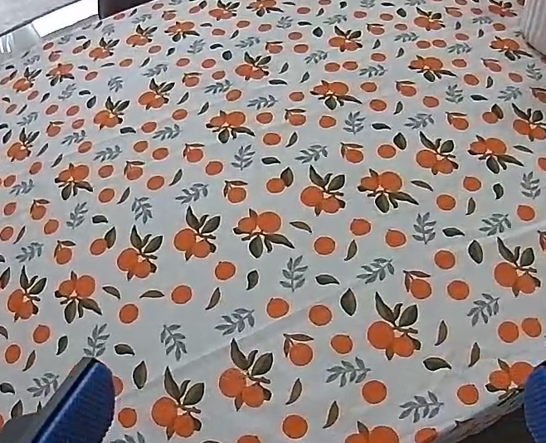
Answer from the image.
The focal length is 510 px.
the spot at pixel (70, 412) distance from lens ... 10.2 centimeters
the spot at pixel (265, 22) distance from lens ... 73.0 centimeters
the spot at pixel (94, 304) distance from lens ... 49.1 centimeters
the spot at pixel (328, 85) distance from lens ... 63.2 centimeters
the spot at pixel (380, 132) distance from lens ... 57.4 centimeters
the spot at pixel (6, 135) distance from lens ... 66.5 centimeters
camera range to the spot at pixel (134, 426) ... 41.4 centimeters
